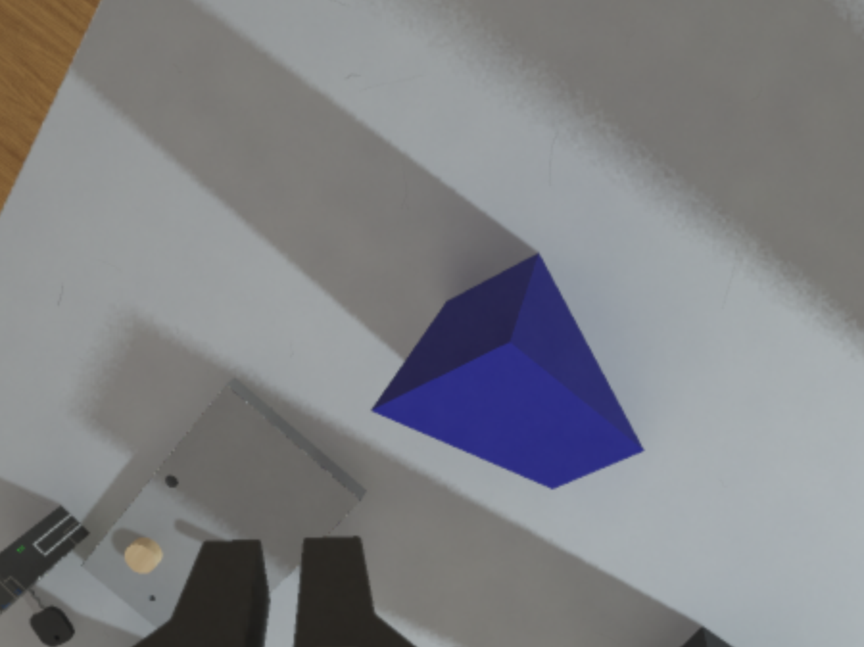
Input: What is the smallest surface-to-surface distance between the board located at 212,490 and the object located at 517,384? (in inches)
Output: 3.5
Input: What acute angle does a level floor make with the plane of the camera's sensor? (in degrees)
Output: 18
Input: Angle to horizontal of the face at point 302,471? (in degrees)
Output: 0
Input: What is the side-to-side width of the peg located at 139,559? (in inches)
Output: 0.7
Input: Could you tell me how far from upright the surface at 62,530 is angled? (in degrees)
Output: 0
